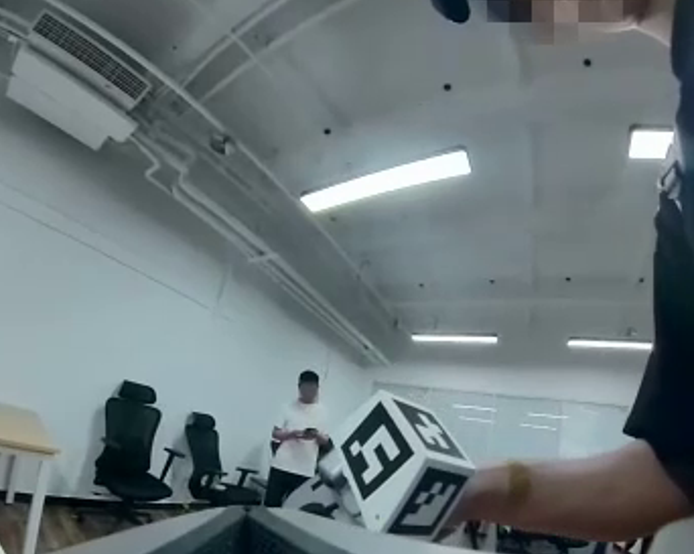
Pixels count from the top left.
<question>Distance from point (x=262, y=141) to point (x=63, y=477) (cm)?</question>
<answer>Estimated: 355.8 cm.</answer>
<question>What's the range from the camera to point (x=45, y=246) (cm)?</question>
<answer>I'd say 162.0 cm.</answer>
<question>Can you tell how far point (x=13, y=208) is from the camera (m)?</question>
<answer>1.430 m or so.</answer>
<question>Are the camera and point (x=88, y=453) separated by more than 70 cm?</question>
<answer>yes</answer>
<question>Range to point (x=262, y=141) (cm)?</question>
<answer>It's about 298.3 cm away.</answer>
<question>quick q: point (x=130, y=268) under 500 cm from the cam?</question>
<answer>yes</answer>
